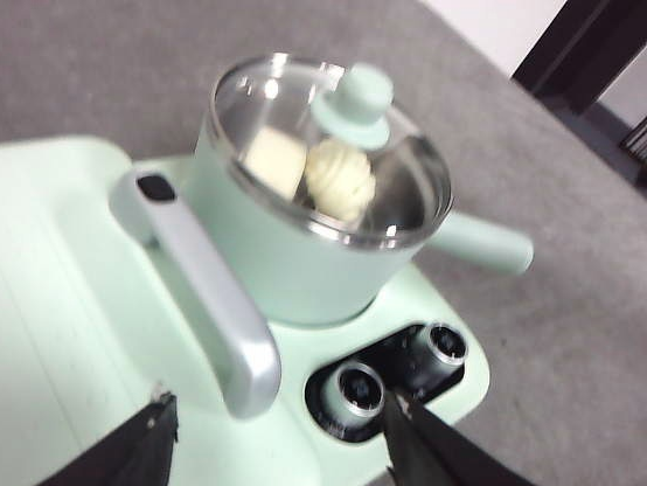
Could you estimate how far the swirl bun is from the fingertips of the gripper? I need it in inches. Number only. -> 8.9
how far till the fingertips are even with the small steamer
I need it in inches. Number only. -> 6.0
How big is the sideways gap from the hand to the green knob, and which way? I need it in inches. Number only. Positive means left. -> -1.5
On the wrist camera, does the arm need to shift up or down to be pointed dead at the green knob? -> up
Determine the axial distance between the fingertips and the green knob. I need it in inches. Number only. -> 7.9
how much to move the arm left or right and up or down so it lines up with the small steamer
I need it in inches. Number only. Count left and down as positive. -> -0.5, -0.2
